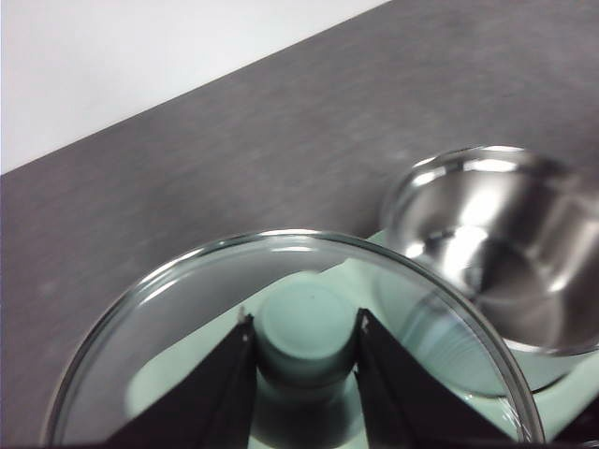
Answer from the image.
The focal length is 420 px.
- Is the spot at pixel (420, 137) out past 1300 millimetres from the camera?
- no
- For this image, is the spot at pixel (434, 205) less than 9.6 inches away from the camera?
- no
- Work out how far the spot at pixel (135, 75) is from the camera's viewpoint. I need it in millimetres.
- 543 millimetres
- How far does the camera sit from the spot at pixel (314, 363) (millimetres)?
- 104 millimetres
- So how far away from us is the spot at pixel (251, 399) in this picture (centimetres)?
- 10.2 centimetres
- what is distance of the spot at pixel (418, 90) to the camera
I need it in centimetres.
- 58.0 centimetres
